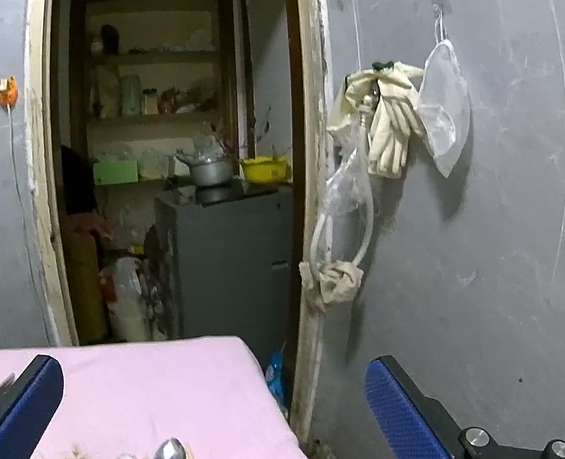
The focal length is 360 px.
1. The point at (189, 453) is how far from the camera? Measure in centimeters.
Roughly 35.1 cm
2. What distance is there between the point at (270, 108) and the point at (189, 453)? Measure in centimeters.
Roughly 158.8 cm
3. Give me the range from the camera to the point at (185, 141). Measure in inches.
Roughly 83.6 in
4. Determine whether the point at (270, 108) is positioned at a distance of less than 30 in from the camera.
No
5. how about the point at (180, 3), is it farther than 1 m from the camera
Yes
